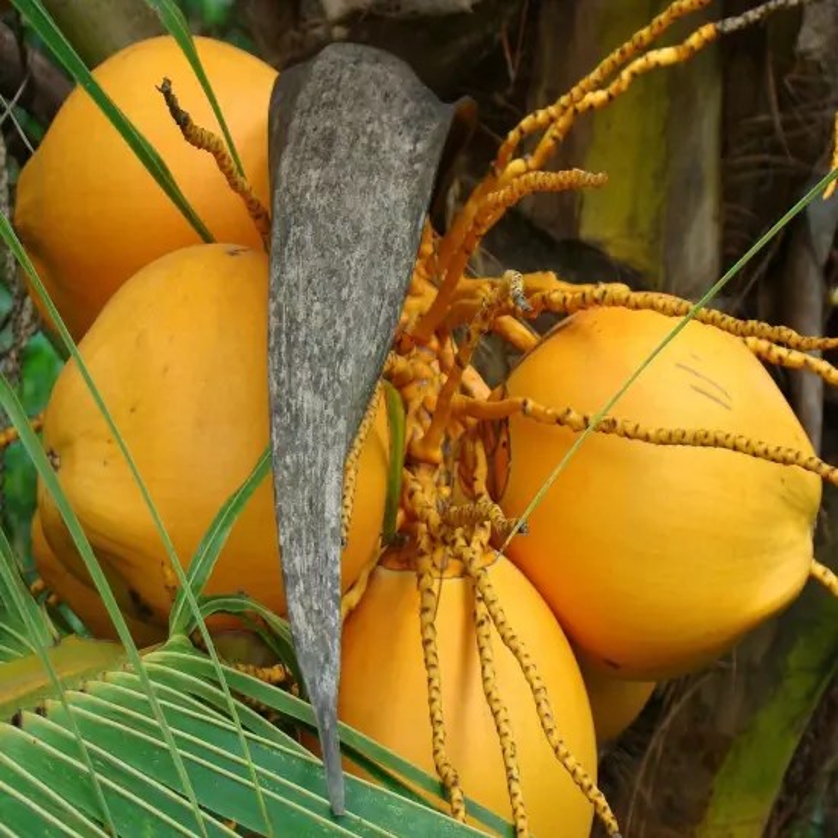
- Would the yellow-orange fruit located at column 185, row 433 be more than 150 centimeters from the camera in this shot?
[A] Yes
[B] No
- [B] No
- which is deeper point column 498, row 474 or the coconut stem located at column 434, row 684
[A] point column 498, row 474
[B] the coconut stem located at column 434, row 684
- [A] point column 498, row 474
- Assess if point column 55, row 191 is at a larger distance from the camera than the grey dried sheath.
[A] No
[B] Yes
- [B] Yes
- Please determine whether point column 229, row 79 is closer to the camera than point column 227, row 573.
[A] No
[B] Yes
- [A] No
